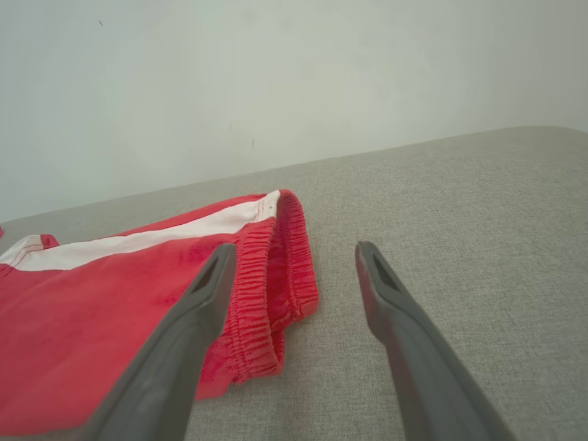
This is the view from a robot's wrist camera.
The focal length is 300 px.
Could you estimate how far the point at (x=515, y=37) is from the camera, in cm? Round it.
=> 45 centimeters
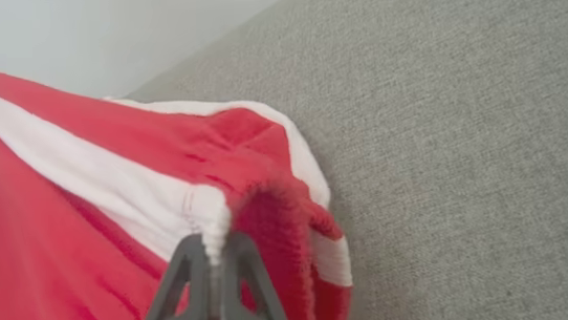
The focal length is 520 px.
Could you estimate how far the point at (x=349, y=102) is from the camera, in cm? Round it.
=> 24 centimeters
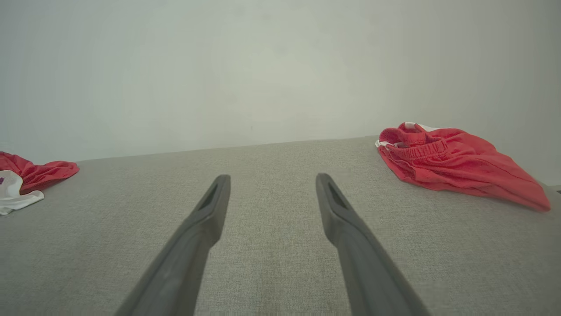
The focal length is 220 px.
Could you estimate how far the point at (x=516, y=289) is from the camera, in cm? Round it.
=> 16 centimeters
